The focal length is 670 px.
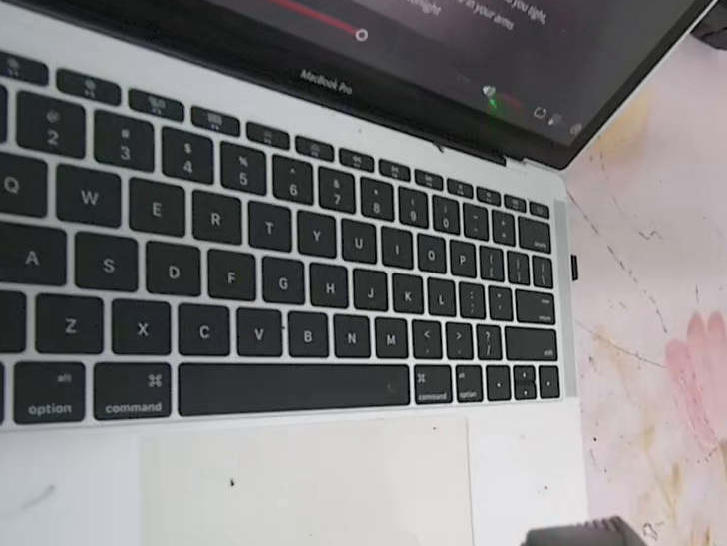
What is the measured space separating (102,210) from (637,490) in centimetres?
31.8

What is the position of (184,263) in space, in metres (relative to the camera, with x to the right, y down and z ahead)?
(-0.055, -0.002, 0.254)

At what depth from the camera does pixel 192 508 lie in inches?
9.40

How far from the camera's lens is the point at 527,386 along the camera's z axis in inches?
13.14

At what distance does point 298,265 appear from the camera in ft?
0.91

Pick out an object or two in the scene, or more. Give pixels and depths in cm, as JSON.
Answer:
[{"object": "receiver", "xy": [573, 266], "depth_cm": 37.1}]

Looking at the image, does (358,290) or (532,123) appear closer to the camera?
(358,290)

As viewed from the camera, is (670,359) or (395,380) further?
(670,359)

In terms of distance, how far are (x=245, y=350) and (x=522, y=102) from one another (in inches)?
6.73

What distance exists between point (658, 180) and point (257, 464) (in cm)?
34.6

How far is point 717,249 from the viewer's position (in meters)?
0.50

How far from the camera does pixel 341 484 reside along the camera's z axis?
0.27 m

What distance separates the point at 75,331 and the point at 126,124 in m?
0.07

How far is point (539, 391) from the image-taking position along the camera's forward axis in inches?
13.31

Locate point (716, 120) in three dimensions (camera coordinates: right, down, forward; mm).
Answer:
(297, -125, 530)

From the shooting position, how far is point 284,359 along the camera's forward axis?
0.27 metres

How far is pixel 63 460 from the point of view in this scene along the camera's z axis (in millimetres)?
224

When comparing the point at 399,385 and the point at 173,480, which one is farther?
the point at 399,385
